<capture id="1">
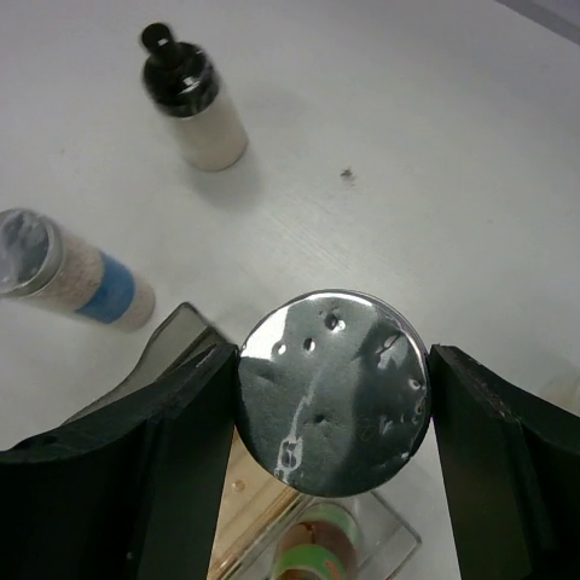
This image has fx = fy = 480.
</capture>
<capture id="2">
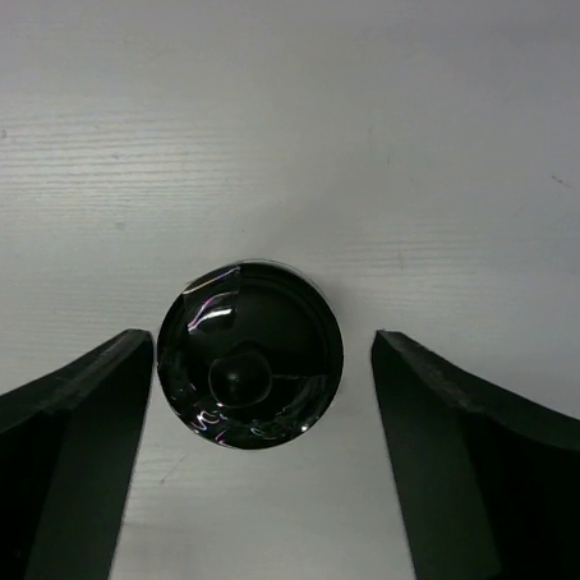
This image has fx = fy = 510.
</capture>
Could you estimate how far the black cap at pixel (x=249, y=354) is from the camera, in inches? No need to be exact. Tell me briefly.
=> Looks like 5in.
